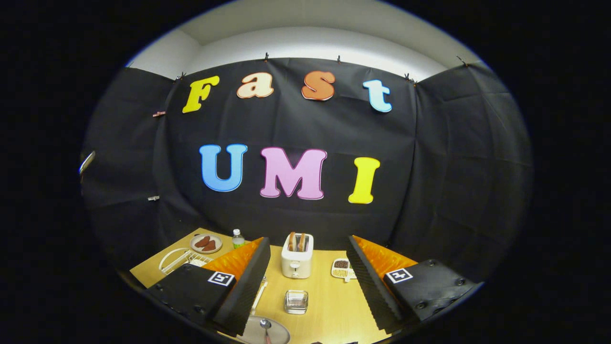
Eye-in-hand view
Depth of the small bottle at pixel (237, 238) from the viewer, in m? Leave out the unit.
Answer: 0.577
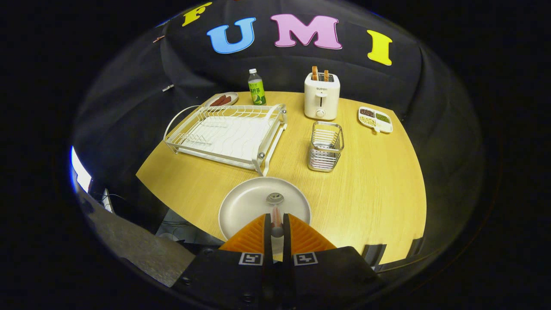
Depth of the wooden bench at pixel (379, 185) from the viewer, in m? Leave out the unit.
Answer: 0.286
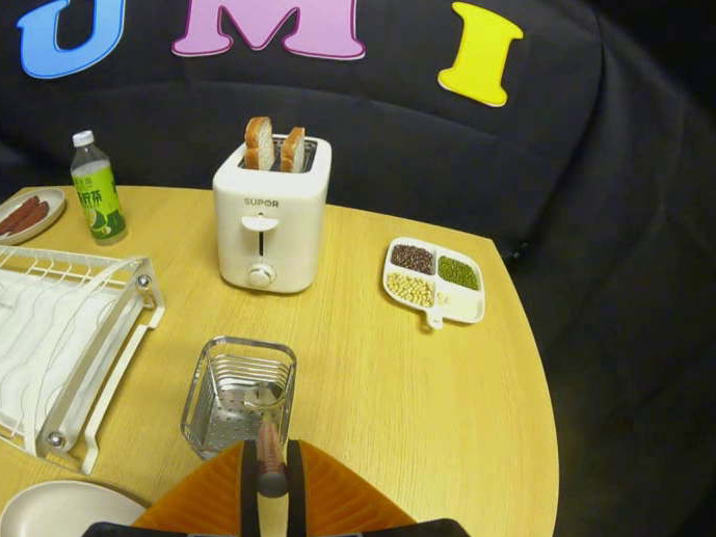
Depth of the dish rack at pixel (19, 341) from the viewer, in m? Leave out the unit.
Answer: 0.239
